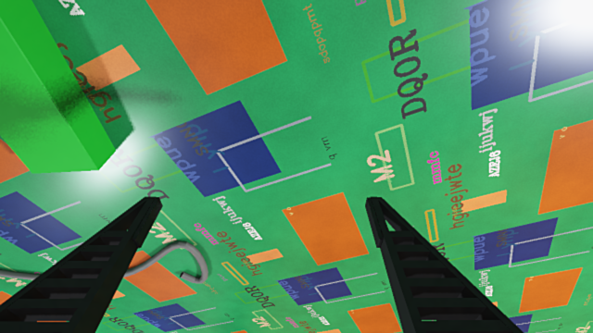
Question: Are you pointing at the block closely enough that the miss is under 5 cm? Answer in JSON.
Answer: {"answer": false}

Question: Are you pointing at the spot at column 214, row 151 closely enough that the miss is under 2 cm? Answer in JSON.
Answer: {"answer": false}

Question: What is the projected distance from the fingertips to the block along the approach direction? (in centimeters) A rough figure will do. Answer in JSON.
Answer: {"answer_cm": 5}

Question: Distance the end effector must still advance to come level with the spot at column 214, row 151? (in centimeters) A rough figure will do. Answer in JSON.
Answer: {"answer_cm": 7}

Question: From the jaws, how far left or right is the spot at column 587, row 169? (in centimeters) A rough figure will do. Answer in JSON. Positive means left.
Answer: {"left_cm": -20}

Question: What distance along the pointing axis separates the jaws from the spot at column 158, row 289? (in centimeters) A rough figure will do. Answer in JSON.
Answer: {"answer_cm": 7}

